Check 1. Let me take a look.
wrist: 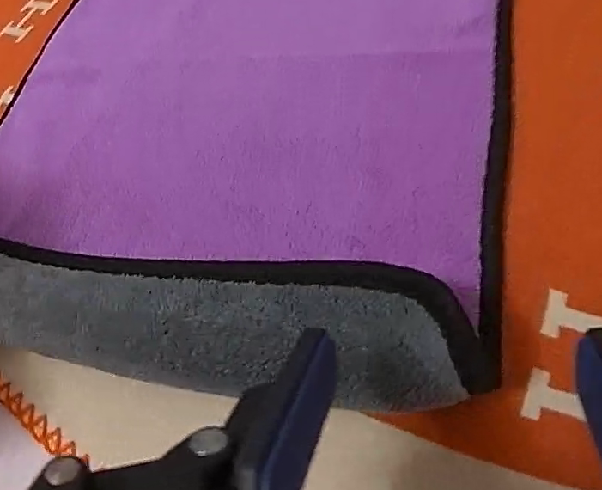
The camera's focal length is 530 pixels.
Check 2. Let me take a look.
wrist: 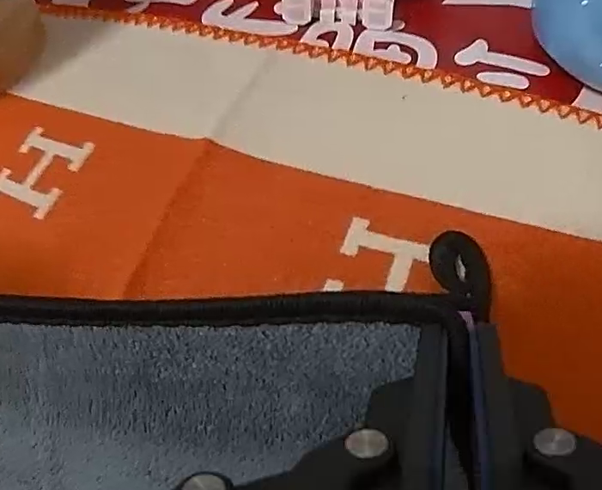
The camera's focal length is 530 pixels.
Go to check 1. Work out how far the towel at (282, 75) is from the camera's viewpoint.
Approx. 0.234m
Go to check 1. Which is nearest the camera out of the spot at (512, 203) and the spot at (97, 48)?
The spot at (512, 203)
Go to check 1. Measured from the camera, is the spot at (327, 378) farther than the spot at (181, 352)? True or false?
False
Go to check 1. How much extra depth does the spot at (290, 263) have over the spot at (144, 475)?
Approx. 0.090m
